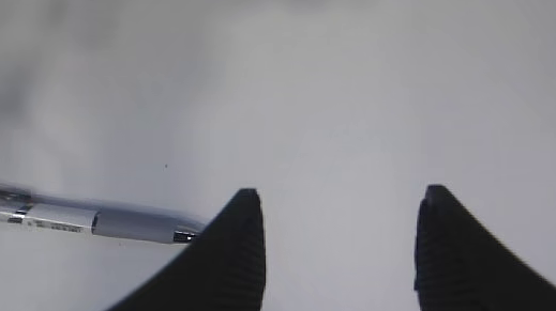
sideways and vertical correction to aim the gripper at the grey pen located at (18, 207), in cm?
left 15.7 centimeters and down 8.9 centimeters

